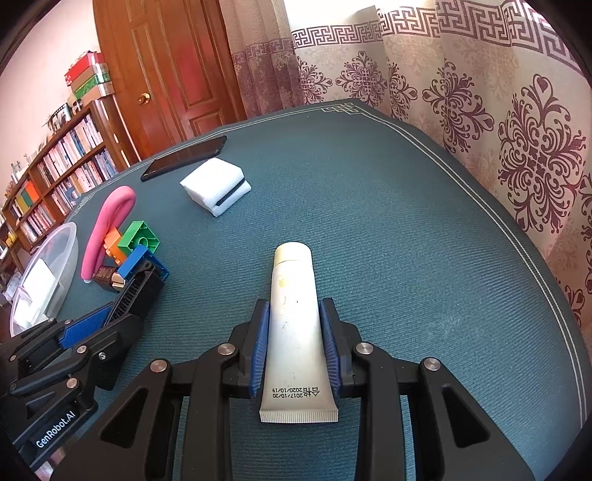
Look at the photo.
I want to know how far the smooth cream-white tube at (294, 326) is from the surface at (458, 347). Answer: Estimated: 9.3 centimetres.
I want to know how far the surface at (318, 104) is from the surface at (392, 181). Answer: Estimated: 33.9 centimetres.
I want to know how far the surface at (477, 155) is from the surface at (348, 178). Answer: Estimated: 16.3 centimetres.
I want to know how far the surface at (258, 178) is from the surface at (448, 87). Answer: Estimated: 24.9 centimetres.
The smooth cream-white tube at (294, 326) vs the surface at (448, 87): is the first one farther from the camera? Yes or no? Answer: no
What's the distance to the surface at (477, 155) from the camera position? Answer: It's 17.7 centimetres away.
